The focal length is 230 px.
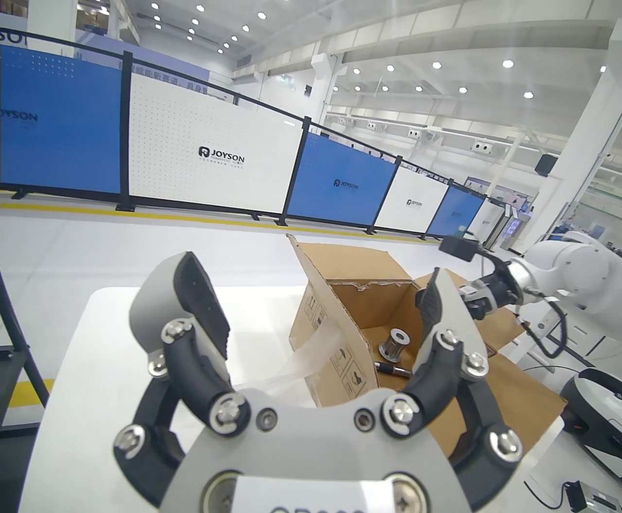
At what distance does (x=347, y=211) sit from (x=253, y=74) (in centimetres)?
709.1

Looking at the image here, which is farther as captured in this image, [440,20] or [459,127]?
[459,127]

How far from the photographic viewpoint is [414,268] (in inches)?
117.00

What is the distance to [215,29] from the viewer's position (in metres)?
6.922

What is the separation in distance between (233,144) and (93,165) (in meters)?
1.138

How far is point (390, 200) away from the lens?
3538mm

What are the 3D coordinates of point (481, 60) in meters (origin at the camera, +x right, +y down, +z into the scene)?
(4.117, -4.951, 5.359)

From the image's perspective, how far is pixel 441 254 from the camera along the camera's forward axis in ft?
12.732

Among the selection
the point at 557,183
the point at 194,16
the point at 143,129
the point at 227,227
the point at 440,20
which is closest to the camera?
the point at 143,129

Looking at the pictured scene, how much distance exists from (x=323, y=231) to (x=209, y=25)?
8568mm

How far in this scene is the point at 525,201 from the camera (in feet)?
20.707

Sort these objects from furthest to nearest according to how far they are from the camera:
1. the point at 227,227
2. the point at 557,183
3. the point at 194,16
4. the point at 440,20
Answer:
1. the point at 194,16
2. the point at 557,183
3. the point at 440,20
4. the point at 227,227

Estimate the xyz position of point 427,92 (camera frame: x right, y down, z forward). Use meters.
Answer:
(3.486, -5.203, 7.071)

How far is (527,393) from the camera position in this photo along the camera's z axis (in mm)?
332

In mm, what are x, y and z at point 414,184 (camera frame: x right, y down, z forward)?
(1509, -1131, 3580)

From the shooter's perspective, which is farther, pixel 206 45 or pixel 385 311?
pixel 206 45

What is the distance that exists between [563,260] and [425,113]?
8.804 m

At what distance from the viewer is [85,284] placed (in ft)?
3.917

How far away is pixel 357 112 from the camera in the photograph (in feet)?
24.925

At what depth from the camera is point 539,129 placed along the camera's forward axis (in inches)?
232.24

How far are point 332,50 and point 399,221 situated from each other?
19.682 ft

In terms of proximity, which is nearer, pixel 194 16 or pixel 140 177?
pixel 140 177

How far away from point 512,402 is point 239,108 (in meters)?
2.469
